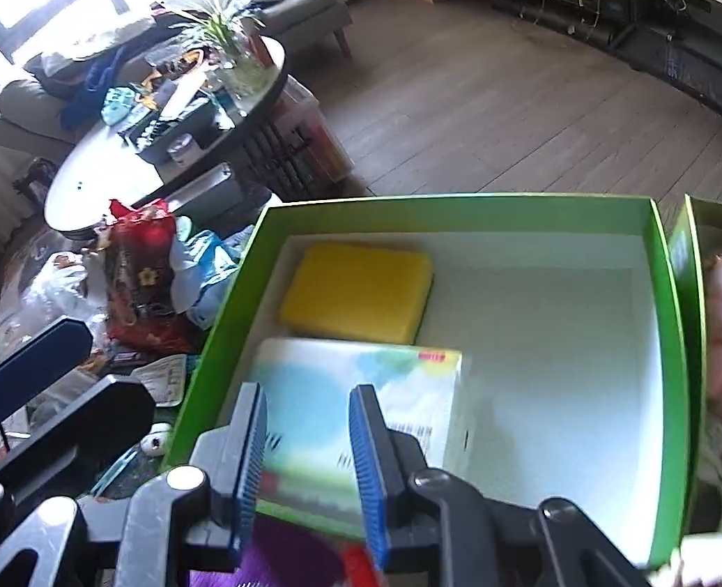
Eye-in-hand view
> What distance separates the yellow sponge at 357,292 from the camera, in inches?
11.4 in
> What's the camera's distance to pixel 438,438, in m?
0.210 m
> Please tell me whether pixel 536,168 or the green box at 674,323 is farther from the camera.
Pixel 536,168
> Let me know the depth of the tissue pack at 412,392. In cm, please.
22.8 cm
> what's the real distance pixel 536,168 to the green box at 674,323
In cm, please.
98.1 cm
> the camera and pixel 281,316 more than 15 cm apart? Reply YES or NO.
YES
